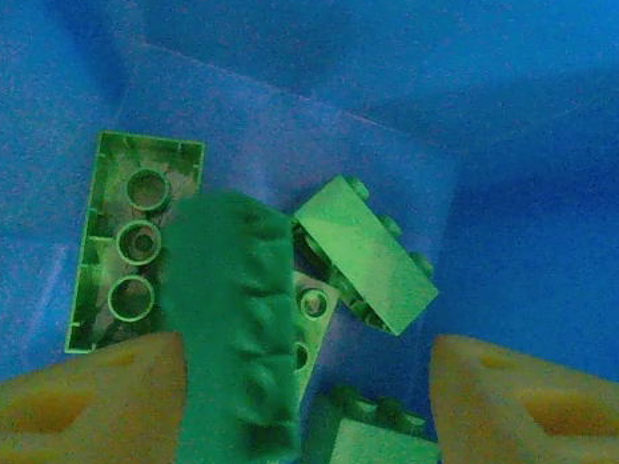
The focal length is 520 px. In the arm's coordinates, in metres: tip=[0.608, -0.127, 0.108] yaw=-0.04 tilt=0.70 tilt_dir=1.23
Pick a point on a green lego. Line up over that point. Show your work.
Green lego: at (384, 284)
Going straight down, the gripper lands at: (281, 344)
Gap right in the picture ≈ 0.037 m
Gap up in the picture ≈ 0.012 m
Picture right, in the arm's axes = (cos(yaw), sin(yaw)) = (cos(-0.04), sin(-0.04)) = (0.999, -0.040)
Picture up, in the arm's axes = (-sin(yaw), cos(yaw)) = (0.040, 0.999)
Move = gap right * picture right + gap up * picture up = 0.037 * (0.999, -0.040) + 0.012 * (0.040, 0.999) = (0.037, 0.011) m
Goal = tip + move = (0.608, -0.127) + (0.037, 0.011) = (0.645, -0.116) m
Length of the move = sqrt(0.037^2 + 0.011^2) = 0.039 m
Lined up before the move (within 0.02 m)? 0.039 >= 0.02, so no
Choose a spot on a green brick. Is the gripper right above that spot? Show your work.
Green brick: at (141, 172)
Going straight down, the gripper lands at: (281, 344)
Gap right in the picture ≈ -0.035 m
Gap up in the picture ≈ 0.045 m
Picture right, in the arm's axes = (cos(yaw), sin(yaw)) = (cos(-0.04), sin(-0.04)) = (0.999, -0.040)
Picture up, in the arm's axes = (-sin(yaw), cos(yaw)) = (0.040, 0.999)
Move = gap right * picture right + gap up * picture up = -0.035 * (0.999, -0.040) + 0.045 * (0.040, 0.999) = (-0.033, 0.046) m
Goal = tip + move = (0.608, -0.127) + (-0.033, 0.046) = (0.575, -0.081) m
Length of the move = sqrt((-0.033)^2 + 0.046^2) = 0.057 m
Lined up (within 0.02 m)? 0.057 >= 0.02, so no
